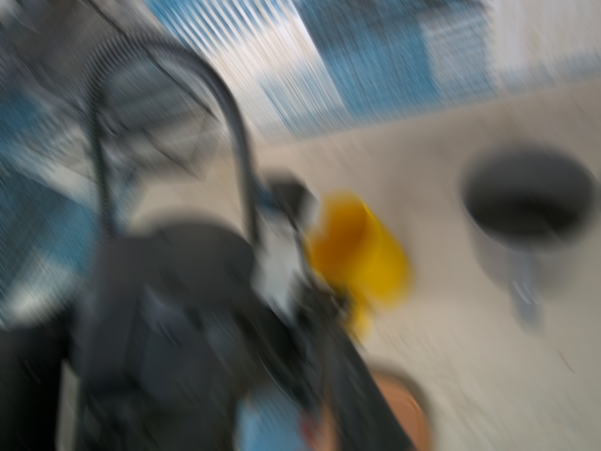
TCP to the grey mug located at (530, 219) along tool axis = 18.3 centimeters
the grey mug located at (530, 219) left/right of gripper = right
